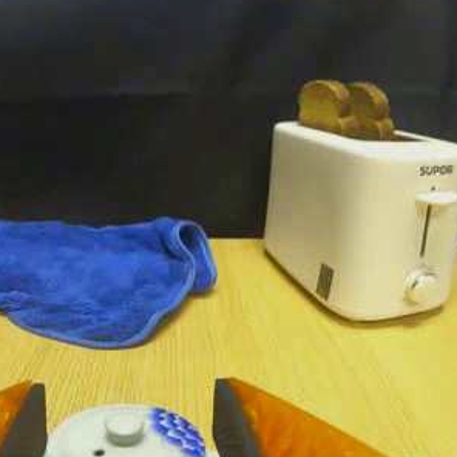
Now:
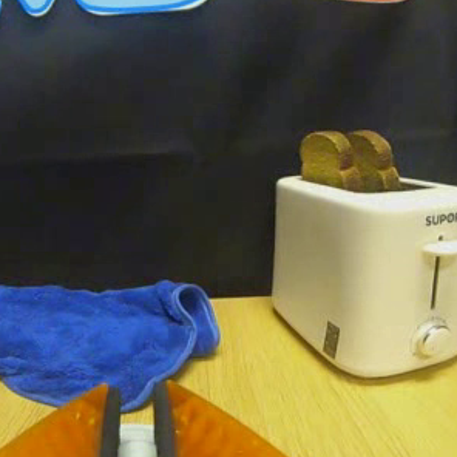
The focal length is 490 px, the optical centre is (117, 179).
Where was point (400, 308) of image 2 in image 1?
[392, 253]
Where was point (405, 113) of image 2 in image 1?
[399, 72]
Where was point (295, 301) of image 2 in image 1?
[288, 244]
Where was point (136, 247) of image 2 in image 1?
[133, 188]
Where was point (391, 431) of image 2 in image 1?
[382, 374]
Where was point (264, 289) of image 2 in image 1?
[257, 231]
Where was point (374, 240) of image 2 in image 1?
[369, 185]
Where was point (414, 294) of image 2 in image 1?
[405, 240]
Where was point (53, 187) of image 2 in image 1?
[54, 126]
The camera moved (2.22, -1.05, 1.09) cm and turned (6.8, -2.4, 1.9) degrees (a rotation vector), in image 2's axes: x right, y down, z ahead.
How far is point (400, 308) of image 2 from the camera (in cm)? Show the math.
In image 1: (392, 253)
Lens distortion: too large to triangulate
Estimated depth: about 29.8 cm
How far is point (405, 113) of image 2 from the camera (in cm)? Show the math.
In image 1: (399, 72)
Lens distortion: too large to triangulate
Estimated depth: about 54.7 cm
